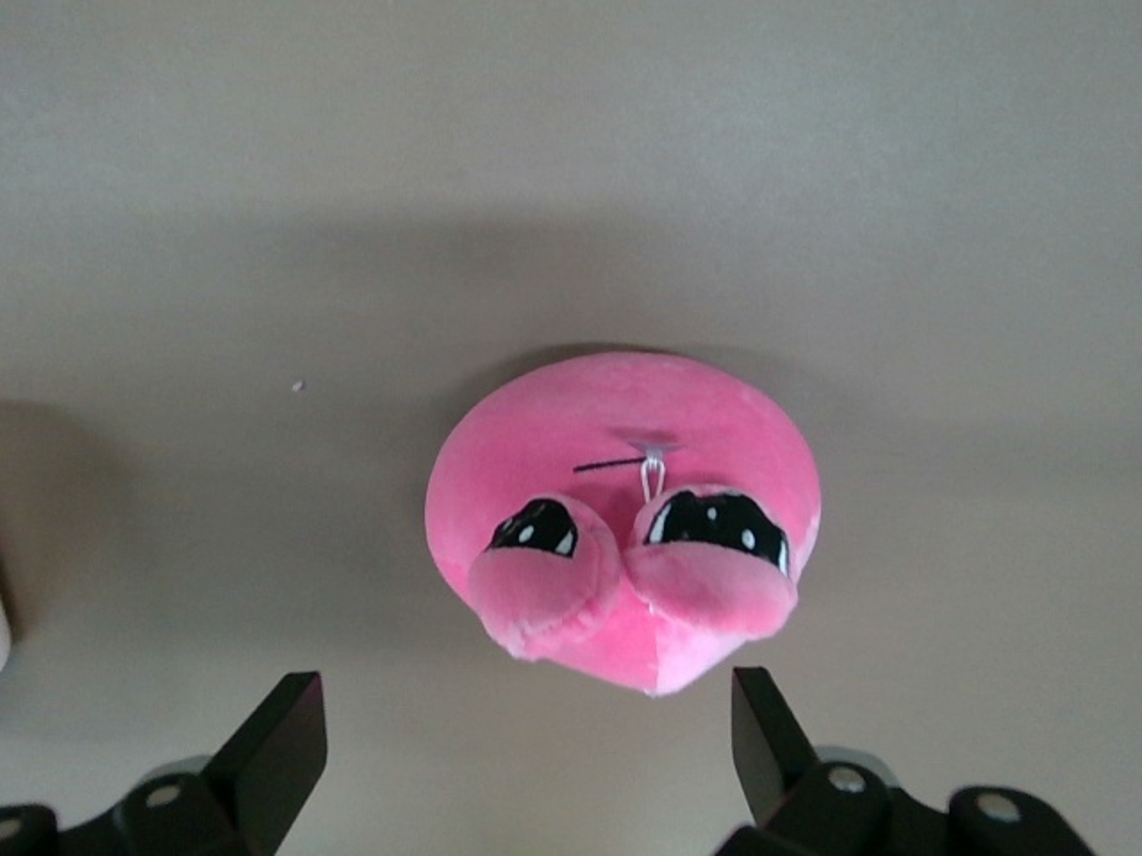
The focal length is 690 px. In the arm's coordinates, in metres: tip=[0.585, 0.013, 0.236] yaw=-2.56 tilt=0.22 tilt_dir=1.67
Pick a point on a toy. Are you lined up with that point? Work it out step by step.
Toy: at (625, 518)
Where the gripper would land: (560, 553)
Offset right in the picture: about 0.021 m
Offset up in the picture: about -0.001 m
Picture right, in the arm's axes = (cos(yaw), sin(yaw)) = (cos(-2.56), sin(-2.56)) = (-0.836, -0.549)
Picture up, in the arm's axes = (-sin(yaw), cos(yaw)) = (0.549, -0.836)
Move = offset right * picture right + offset up * picture up = 0.021 * (-0.836, -0.549) + (-0.001) * (0.549, -0.836) = (-0.018, -0.011) m
New position = tip + move = (0.585, 0.013) + (-0.018, -0.011) = (0.567, 0.002) m
Length of the move = sqrt((-0.018)^2 + (-0.011)^2) = 0.021 m
Lined up (within 0.02 m)? 0.021 >= 0.02, so no
